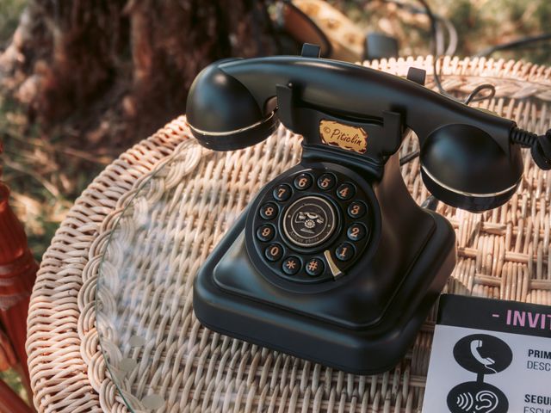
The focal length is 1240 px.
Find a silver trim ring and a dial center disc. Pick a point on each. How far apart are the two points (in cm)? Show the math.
Silver trim ring: at (466, 193), depth ≈ 72.9 cm
Dial center disc: at (309, 221), depth ≈ 76.8 cm
Gap across the image ≈ 9.3 cm
Depth gap = 76.8 - 72.9 = 3.9 cm
Total distance = sqrt(gap across the image^2 + depth gap^2) = sqrt(9.3^2 + 3.9^2) = 10.1 cm
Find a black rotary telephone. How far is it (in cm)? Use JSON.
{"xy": [344, 205], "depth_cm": 76.6}
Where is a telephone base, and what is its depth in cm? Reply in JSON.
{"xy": [310, 327], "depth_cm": 75.7}
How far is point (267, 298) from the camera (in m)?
0.767
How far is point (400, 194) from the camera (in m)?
0.789
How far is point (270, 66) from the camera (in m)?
0.761
